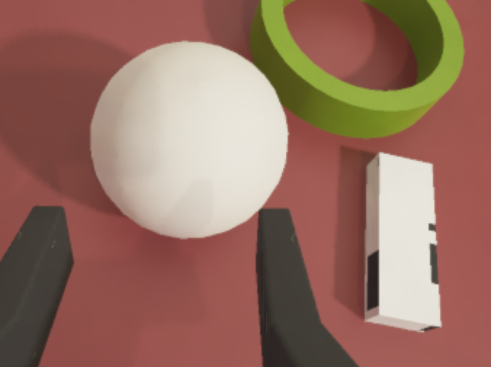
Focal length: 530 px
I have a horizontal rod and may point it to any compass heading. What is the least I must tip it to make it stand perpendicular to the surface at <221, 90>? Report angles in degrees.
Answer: 81°
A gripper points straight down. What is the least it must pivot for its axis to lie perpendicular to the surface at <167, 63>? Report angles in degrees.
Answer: 26°
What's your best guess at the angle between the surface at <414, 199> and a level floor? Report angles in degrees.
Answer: 0°
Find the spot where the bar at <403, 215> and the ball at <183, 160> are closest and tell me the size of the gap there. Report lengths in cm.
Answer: 4.7 cm
